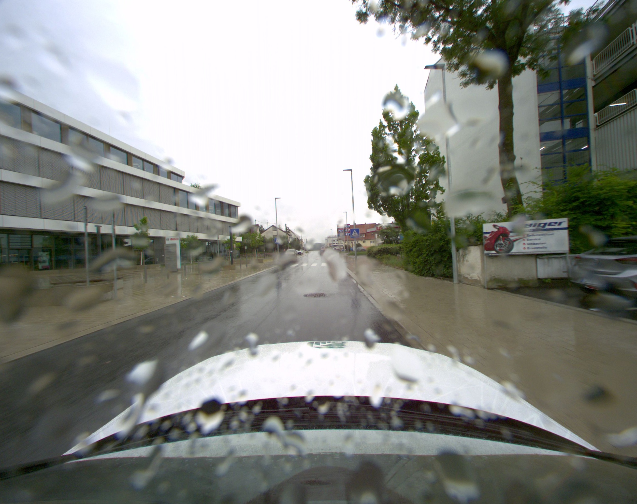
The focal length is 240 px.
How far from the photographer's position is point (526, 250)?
23.8ft

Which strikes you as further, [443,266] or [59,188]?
[59,188]

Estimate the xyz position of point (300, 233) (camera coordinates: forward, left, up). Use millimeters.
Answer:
(29994, 2777, 2107)

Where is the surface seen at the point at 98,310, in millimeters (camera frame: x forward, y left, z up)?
(6309, 5933, -1553)

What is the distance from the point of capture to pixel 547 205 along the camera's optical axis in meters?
7.54

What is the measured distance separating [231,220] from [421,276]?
51485 mm

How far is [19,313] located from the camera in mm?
7161

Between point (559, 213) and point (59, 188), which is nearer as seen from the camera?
point (559, 213)

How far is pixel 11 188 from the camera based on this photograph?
22.7 m

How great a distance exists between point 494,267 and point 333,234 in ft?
42.7

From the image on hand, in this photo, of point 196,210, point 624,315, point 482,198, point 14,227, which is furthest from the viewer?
point 196,210

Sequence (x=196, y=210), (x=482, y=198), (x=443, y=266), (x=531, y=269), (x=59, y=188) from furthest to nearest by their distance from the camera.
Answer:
(x=196, y=210)
(x=59, y=188)
(x=482, y=198)
(x=443, y=266)
(x=531, y=269)

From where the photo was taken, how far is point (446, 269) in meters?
9.30

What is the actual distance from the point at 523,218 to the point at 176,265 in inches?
881

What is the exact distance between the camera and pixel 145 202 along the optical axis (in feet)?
116

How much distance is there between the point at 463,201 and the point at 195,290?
23.3 metres

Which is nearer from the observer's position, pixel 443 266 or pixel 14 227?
pixel 443 266

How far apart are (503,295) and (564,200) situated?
384 cm

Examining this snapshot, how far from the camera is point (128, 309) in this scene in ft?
21.1

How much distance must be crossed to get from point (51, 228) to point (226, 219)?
2954 cm

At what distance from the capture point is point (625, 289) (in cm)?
467

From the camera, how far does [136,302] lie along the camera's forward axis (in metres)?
7.33

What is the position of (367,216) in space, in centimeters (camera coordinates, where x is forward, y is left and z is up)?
(1921, -361, 271)
